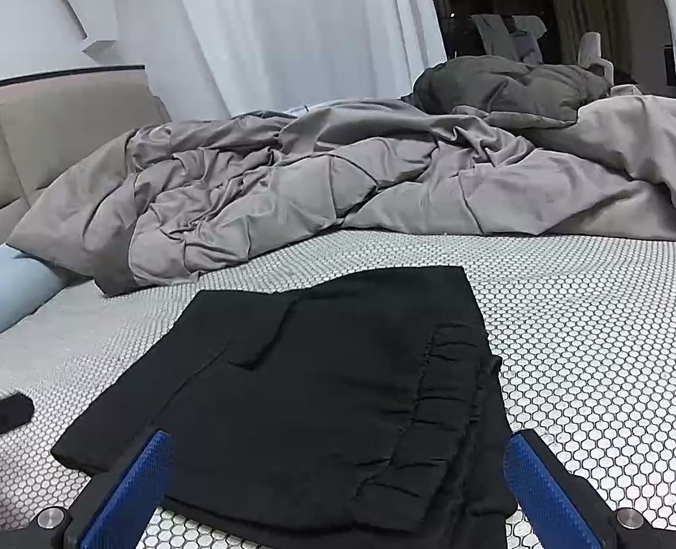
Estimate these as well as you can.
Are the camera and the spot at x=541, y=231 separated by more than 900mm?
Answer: no
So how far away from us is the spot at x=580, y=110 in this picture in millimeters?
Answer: That's 564mm.
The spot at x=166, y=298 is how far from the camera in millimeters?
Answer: Around 600mm.
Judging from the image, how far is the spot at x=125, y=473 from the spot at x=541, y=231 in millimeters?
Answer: 591mm
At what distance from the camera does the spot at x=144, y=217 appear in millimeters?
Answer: 757mm, roughly.
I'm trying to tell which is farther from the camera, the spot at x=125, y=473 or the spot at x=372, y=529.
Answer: The spot at x=372, y=529 is further away.
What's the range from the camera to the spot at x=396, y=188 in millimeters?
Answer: 692mm from the camera.
